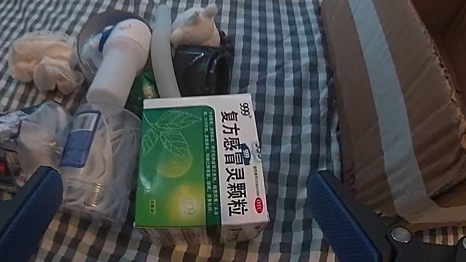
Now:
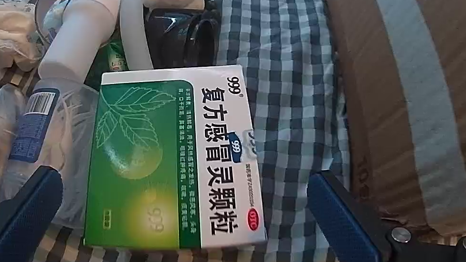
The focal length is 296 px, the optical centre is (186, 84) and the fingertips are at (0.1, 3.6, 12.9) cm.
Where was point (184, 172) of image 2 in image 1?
[209, 172]
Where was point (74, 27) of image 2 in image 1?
[115, 61]
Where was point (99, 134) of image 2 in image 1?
[144, 145]
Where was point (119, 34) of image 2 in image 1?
[151, 66]
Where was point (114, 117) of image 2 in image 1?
[156, 133]
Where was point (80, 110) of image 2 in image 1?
[117, 127]
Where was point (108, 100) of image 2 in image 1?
[150, 120]
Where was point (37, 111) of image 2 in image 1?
[83, 128]
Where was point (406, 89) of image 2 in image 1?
[378, 108]
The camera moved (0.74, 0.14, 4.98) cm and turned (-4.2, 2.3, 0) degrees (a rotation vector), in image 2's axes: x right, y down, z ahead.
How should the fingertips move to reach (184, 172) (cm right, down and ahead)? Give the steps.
In image 1: (209, 172)
Lens distortion: small
Corrected for the turn = (209, 172) rotated by (4.2, -2.3, 0) degrees = (197, 149)
Shift in y = 149 − 172 = -23 px
Pixels from centre = 149 − 84 = 65 px
Depth = (focal length × move down − pixels from centre × move ahead) / shift = (296 × 0.14 − 65 × 4.98) / (-23) = (41.44 − 323.7) / (-23) = -282.26 / (-23) = 12.3 cm
Right of the camera = (x − centre x) × depth / focal length = (184 − 186) × 12.3 / 296 = -0.1 cm
Down from the camera = (y − centre y) × depth / focal length = (172 − 84) × 12.3 / 296 = 3.7 cm
From the fingertips = (right, down, depth) − fingertips = (-0.1, 3.7, 12.3) − (0.1, 3.6, 12.9) = (-0.2, 0.1, -0.6) cm
Is that point where the fingertips would close? yes
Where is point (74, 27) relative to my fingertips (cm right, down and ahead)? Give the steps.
In image 1: (115, 61)
Lens distortion: too large to triangulate
Depth by eye ≈ 19.4 cm
Right of the camera ≈ -7.8 cm
Down from the camera ≈ -4.0 cm
From the fingertips = (right, down, depth) − fingertips = (-7.8, -4.0, 19.4) − (0.1, 3.6, 12.9) = (-7.9, -7.6, 6.5) cm
Is that point where the fingertips would close? no
